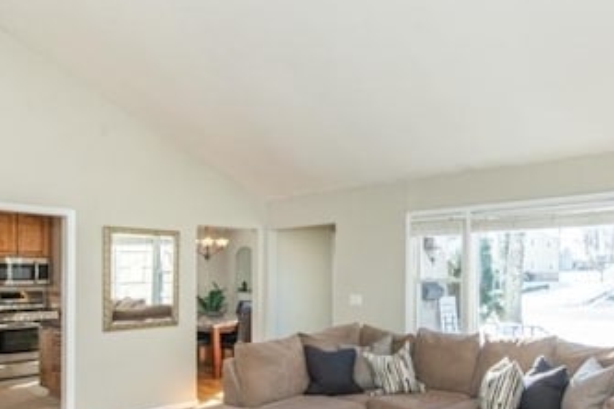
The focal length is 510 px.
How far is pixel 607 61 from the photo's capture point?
275 cm

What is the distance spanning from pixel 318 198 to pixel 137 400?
277 cm

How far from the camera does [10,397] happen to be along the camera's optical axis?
621 cm

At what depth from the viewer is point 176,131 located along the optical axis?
18.2ft

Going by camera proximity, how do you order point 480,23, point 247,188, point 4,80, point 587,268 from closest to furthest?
point 480,23 < point 587,268 < point 4,80 < point 247,188

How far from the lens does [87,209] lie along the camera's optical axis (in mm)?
5181

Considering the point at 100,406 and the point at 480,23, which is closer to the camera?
the point at 480,23

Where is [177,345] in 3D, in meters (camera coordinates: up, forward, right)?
(-1.50, 5.56, -1.29)

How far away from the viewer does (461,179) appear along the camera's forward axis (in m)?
4.56

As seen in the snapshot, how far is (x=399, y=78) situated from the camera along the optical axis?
11.7ft

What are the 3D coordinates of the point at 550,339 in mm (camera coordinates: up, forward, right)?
(-1029, 3506, 1856)

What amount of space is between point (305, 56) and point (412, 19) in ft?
2.94

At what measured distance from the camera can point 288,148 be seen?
5053 mm

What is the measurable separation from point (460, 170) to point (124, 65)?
9.65 ft

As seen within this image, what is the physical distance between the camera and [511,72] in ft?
10.2

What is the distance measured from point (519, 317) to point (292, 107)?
8.58 ft

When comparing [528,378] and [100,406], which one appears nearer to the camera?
[528,378]

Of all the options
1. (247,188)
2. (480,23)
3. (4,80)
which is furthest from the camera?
(247,188)

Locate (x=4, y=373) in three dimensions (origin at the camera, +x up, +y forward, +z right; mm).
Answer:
(-2147, 6998, -3628)

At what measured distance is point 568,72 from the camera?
294 cm

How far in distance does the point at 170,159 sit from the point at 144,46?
5.13 feet

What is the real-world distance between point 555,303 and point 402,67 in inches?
88.4

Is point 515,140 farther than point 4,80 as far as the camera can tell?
No
